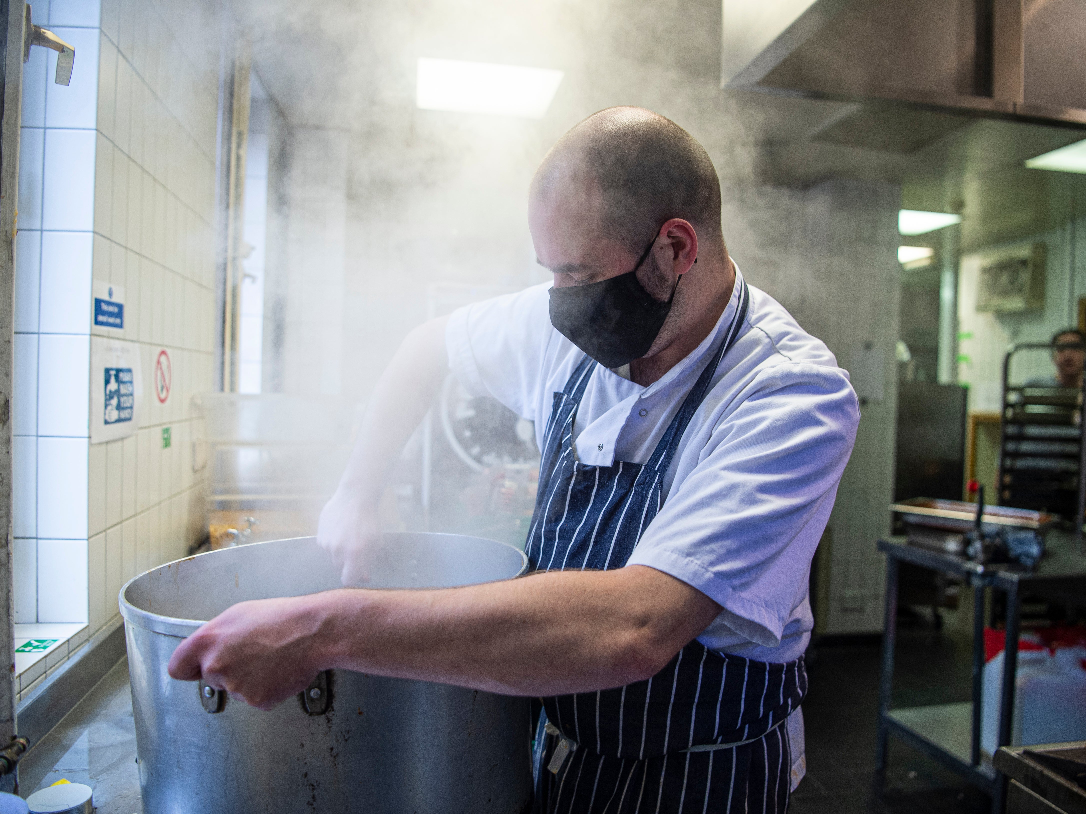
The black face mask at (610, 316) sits 103 cm from the camera.
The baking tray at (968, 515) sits 241 cm from the camera.
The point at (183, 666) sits 69 cm from the camera.
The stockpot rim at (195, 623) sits 71 cm from the camera.
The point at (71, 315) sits 124 cm from the camera.
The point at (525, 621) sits 72 cm from the camera.
